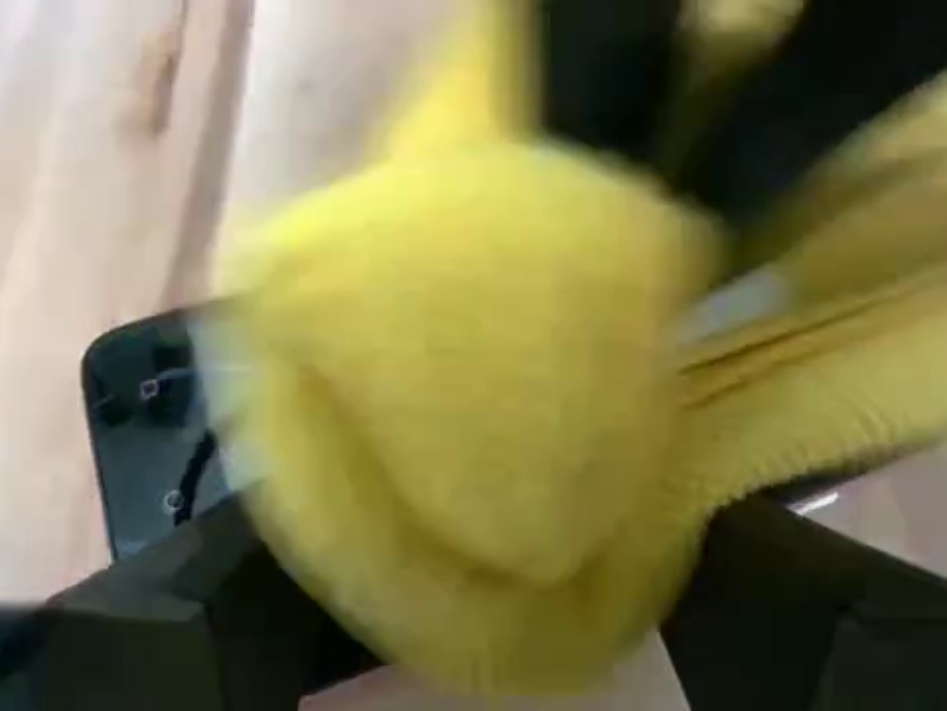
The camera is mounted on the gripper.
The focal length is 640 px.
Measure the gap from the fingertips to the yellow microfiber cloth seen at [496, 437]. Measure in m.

About 0.041 m

